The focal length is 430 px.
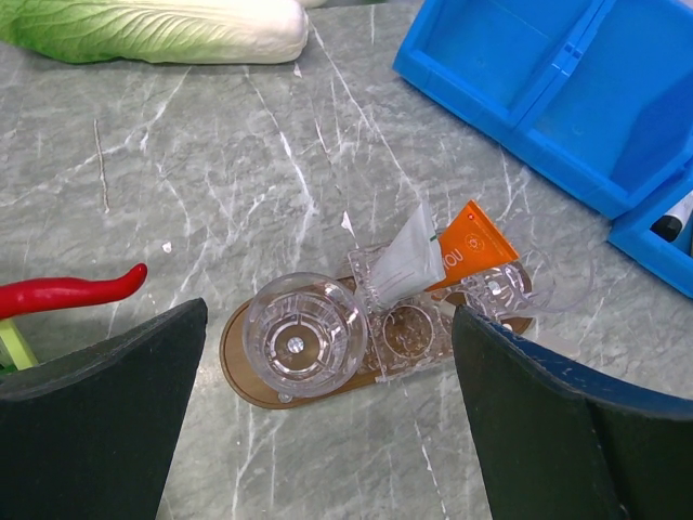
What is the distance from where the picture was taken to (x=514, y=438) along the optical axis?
0.093m

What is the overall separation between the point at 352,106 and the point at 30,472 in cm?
47.7

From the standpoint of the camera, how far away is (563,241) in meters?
0.484

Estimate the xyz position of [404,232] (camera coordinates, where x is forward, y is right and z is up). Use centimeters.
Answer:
(26.6, 3.7, 1.9)

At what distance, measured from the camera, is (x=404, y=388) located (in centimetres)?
40.0

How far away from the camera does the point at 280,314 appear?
354 millimetres

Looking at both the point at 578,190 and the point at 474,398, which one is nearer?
the point at 474,398

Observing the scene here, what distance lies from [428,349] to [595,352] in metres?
0.251

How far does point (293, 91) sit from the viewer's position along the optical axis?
1.579 feet

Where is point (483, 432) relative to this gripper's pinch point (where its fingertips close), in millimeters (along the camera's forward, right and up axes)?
(-34, 44, -29)

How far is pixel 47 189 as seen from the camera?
398 mm

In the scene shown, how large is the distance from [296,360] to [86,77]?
0.370 metres

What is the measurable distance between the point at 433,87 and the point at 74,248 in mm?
403

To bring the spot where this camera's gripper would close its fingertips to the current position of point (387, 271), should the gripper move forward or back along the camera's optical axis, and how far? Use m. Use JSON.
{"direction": "forward", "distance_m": 0.140}

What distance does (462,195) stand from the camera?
47.9 cm

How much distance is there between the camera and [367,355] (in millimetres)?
351

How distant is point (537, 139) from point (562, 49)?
8.8 cm

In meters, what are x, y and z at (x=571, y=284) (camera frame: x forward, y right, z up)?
(0.468, 0.251, -0.024)

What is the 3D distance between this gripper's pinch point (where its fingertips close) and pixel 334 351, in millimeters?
203

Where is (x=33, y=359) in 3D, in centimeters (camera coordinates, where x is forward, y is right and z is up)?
(29.7, -22.1, -6.8)

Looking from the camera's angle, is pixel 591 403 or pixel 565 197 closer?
pixel 591 403

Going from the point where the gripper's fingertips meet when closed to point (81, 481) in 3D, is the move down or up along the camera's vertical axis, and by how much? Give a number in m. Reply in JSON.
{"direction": "down", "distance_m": 0.024}

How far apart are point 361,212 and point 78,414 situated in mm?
385

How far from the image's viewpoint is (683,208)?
0.491 m

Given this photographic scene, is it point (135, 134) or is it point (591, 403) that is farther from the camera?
point (135, 134)

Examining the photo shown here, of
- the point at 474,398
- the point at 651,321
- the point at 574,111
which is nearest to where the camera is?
the point at 474,398

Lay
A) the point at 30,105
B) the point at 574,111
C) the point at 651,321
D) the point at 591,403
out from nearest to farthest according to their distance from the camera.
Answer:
the point at 591,403, the point at 30,105, the point at 651,321, the point at 574,111
